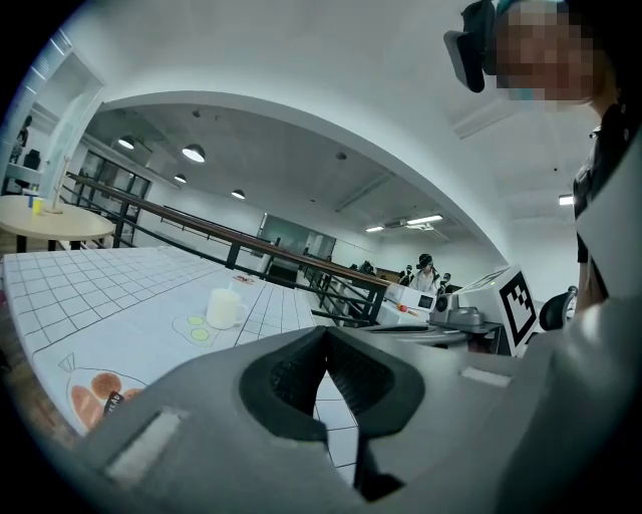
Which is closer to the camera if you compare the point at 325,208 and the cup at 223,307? the cup at 223,307
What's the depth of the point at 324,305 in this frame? 2.69m
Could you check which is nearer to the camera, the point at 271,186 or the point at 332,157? the point at 332,157
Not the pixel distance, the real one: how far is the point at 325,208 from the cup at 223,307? 5.51m
